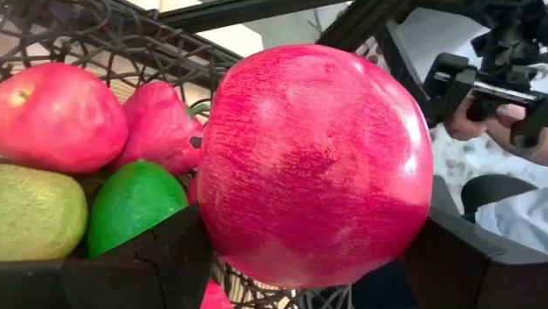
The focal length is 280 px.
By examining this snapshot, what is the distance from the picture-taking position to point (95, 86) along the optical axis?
181 mm

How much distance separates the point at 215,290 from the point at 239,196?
0.474ft

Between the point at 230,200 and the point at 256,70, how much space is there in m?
0.037

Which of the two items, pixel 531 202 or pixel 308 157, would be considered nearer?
pixel 308 157

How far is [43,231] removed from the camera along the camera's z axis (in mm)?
144

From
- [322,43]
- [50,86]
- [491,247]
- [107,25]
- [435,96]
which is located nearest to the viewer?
[491,247]

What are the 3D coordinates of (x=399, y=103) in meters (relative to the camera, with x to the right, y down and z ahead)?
(0.034, -0.014, 0.077)

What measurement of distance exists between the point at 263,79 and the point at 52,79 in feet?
0.523

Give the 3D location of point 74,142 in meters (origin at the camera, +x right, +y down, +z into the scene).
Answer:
(-0.119, -0.007, 0.167)

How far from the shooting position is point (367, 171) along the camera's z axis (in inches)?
2.82

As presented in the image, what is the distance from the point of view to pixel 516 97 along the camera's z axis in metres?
0.380

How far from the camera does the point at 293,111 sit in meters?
0.073

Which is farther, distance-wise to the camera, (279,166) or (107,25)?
(107,25)

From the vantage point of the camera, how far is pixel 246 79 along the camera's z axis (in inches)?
3.06

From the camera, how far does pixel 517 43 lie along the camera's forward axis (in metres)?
0.393

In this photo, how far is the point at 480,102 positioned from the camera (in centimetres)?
42.0
